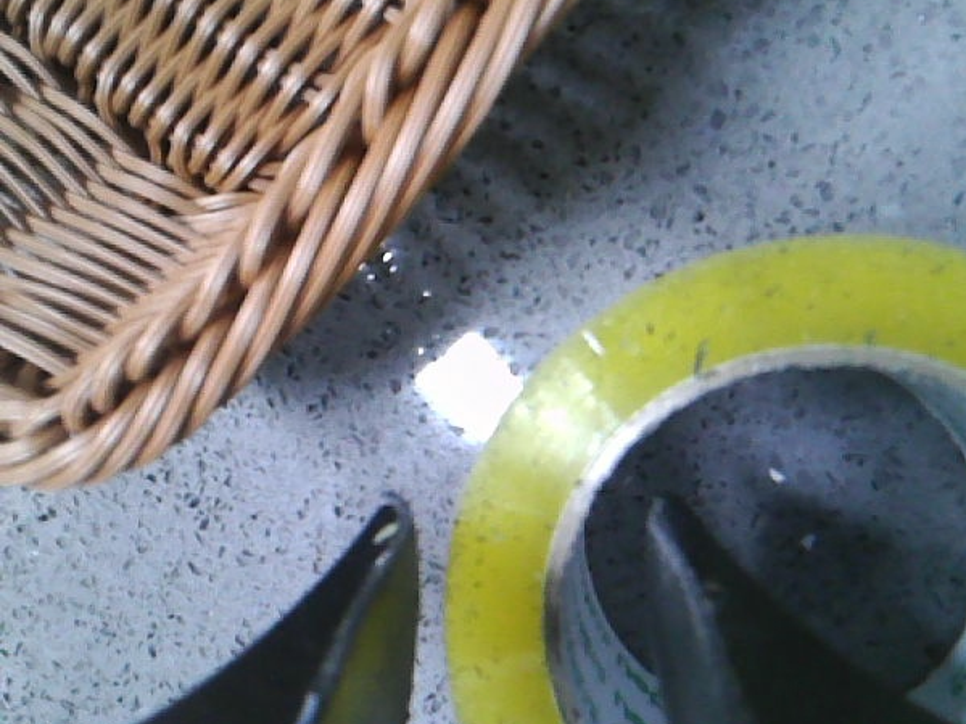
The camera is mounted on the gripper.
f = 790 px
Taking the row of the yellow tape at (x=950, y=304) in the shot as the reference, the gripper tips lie below it.
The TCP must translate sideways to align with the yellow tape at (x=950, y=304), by 5.8 cm to the right.
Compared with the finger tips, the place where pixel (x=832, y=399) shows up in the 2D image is higher.
